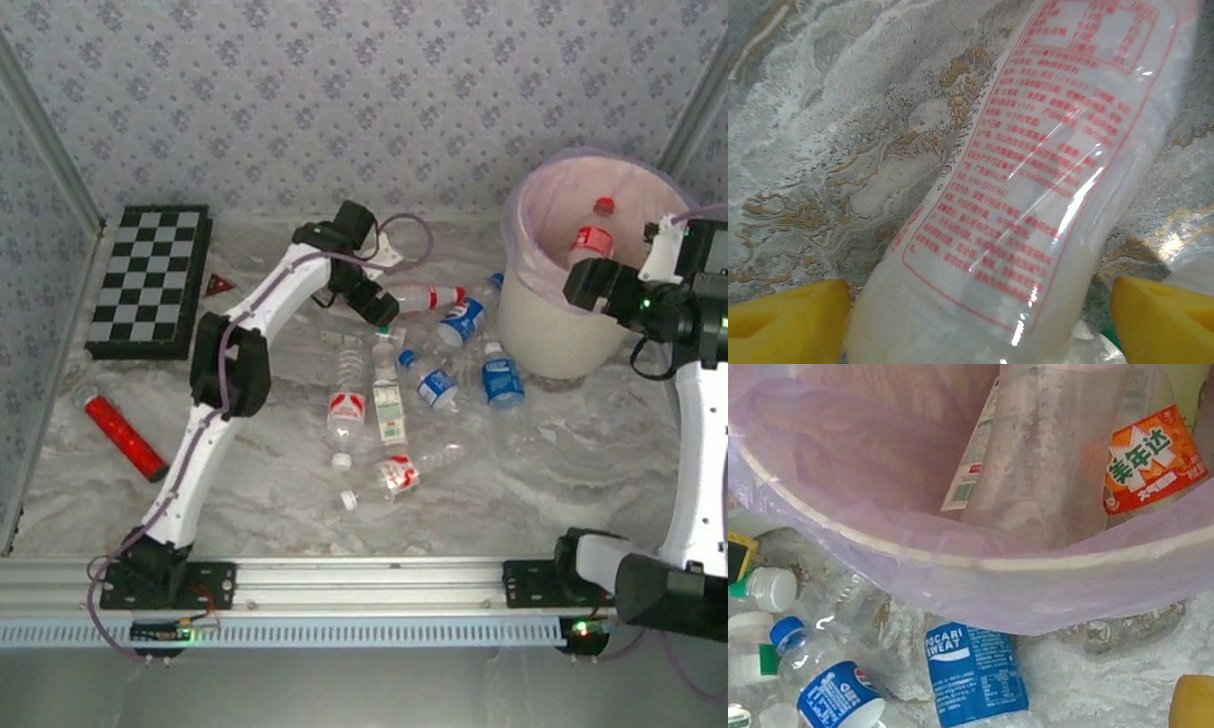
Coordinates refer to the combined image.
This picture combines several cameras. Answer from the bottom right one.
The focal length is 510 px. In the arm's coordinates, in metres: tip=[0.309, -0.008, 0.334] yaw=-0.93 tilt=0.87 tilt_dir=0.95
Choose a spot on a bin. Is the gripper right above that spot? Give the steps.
Bin: at (910, 539)
Going straight down, the gripper lands at: (1091, 704)
Offset right in the picture ≈ -0.016 m
Offset up in the picture ≈ 0.041 m
Picture right, in the arm's axes = (cos(yaw), sin(yaw)) = (cos(-0.93), sin(-0.93)) = (0.598, -0.802)
Picture up, in the arm's axes = (-sin(yaw), cos(yaw)) = (0.802, 0.598)
Move = offset right * picture right + offset up * picture up = -0.016 * (0.598, -0.802) + 0.041 * (0.802, 0.598) = (0.023, 0.037) m
Goal = tip + move = (0.309, -0.008) + (0.023, 0.037) = (0.332, 0.029) m
Length of the move = sqrt(0.023^2 + 0.037^2) = 0.044 m
Lined up (within 0.02 m)? 0.044 >= 0.02, so no
